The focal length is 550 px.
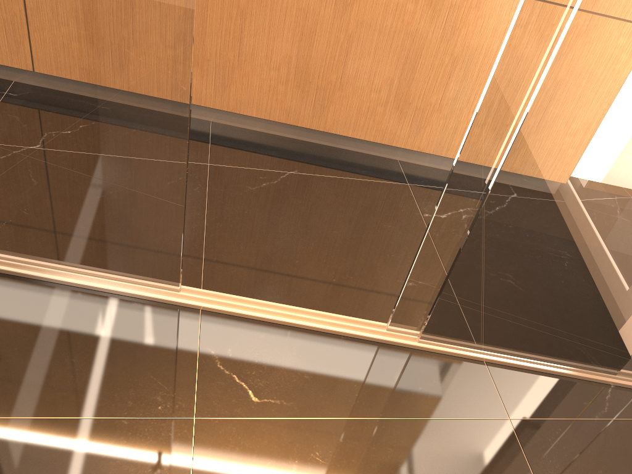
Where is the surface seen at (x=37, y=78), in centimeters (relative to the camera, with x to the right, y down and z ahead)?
(-73, -42, 144)

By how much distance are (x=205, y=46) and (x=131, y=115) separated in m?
1.24

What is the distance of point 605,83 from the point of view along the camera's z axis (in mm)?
1315

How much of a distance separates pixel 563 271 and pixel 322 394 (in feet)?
2.74

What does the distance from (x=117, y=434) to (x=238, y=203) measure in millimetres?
1146

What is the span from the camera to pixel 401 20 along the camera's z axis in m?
2.45

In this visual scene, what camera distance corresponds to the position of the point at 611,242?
1605 mm

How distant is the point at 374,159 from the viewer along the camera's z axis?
9.56 feet

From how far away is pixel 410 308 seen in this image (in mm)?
1870

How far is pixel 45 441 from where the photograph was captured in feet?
4.70

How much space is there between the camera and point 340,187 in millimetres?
2640

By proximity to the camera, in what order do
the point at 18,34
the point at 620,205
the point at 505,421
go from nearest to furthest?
1. the point at 18,34
2. the point at 620,205
3. the point at 505,421

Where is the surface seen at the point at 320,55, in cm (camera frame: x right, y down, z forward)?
(2, -86, 258)

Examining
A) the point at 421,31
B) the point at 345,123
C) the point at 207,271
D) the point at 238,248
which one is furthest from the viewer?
the point at 345,123

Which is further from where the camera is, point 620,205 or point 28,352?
point 28,352

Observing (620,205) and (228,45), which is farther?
(228,45)

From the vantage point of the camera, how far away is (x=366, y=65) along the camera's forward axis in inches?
102

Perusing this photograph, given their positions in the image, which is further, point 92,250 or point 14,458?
point 92,250

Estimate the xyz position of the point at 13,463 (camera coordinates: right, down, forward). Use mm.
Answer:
(-760, 568, 1374)

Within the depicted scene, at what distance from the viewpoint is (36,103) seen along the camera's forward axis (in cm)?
148

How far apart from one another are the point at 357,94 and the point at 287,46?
41cm

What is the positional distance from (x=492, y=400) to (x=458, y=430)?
195 millimetres

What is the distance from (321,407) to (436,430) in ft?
1.20
